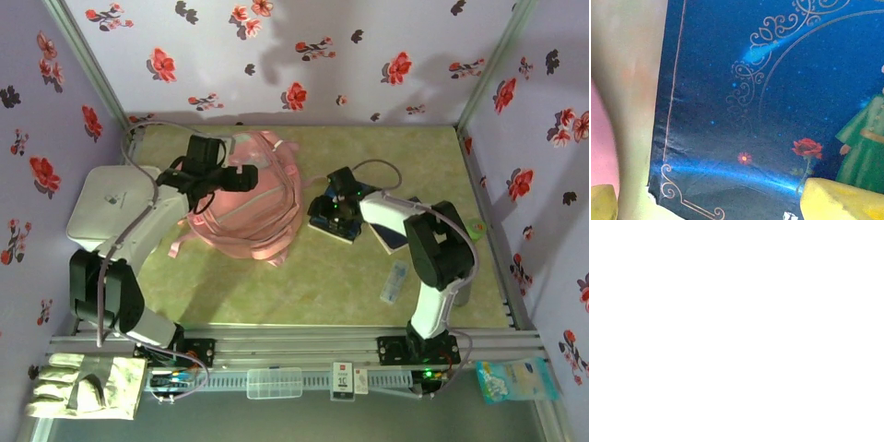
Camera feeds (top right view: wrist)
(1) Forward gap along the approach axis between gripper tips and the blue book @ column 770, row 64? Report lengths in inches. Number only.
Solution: 0.7
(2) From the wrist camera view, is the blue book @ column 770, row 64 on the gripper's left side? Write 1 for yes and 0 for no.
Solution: 0
